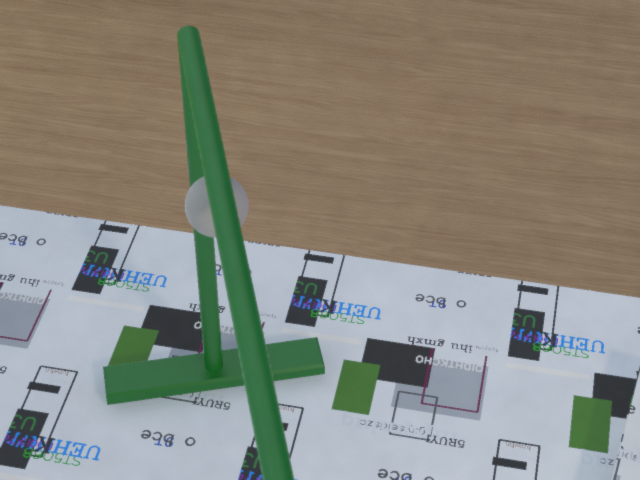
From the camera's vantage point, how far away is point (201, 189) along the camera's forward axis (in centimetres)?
76.4

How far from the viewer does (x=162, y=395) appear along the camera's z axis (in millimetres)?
1043

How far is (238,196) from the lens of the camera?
76.6 cm

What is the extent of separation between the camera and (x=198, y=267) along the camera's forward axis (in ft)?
3.199

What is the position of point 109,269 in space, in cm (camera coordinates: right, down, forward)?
(-16.7, 2.3, 113.9)

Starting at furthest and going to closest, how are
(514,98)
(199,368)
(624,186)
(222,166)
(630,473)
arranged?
(514,98)
(624,186)
(199,368)
(630,473)
(222,166)

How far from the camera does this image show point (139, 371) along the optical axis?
1.049 metres

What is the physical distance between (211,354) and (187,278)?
11.4 centimetres

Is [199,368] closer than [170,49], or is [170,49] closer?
[199,368]

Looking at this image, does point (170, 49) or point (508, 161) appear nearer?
point (508, 161)

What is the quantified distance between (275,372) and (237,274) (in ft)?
1.191

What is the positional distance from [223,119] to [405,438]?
1.396 m

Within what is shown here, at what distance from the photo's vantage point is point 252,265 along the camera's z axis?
1.143 meters

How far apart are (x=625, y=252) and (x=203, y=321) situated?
4.095 feet

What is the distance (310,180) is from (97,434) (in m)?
1.259

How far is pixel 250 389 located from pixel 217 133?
7.03 inches

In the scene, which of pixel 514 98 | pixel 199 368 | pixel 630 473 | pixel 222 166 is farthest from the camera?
pixel 514 98

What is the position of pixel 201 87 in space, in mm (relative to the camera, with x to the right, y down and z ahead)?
(-66, -85, 799)

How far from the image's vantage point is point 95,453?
101.1 centimetres

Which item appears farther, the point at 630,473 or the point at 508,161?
the point at 508,161

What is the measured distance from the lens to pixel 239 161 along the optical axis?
7.491 feet

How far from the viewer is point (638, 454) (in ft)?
3.211

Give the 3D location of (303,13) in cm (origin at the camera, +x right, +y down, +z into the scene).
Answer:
(-2.9, -40.4, 256.8)
